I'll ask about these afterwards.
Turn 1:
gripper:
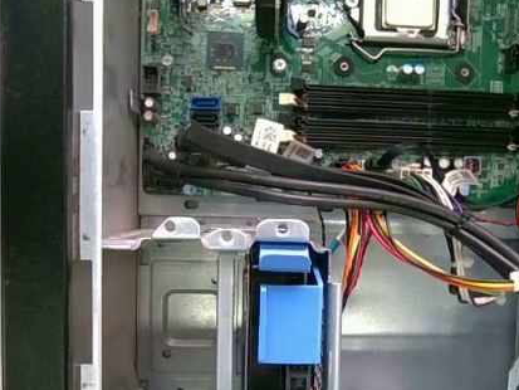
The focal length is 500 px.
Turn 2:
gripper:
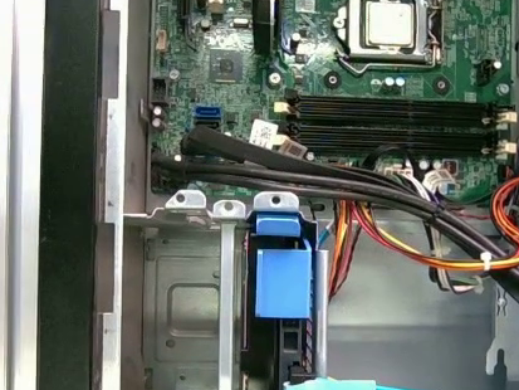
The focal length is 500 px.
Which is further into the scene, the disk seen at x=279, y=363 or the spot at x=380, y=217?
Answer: spot at x=380, y=217
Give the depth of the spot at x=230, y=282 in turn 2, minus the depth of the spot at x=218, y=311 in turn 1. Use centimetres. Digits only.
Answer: 2.8
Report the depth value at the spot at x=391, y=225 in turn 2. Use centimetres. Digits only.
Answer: 34.4
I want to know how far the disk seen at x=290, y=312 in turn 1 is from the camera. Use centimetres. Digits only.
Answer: 15.9
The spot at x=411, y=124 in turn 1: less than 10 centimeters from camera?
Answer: no
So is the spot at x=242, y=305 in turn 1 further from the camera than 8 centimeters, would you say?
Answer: yes
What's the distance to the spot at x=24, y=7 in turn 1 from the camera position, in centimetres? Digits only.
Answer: 14.6
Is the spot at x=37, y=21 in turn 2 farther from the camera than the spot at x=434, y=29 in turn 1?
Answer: yes
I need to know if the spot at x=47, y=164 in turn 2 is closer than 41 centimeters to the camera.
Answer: yes
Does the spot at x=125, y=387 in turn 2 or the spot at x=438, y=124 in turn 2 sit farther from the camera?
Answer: spot at x=438, y=124 in turn 2
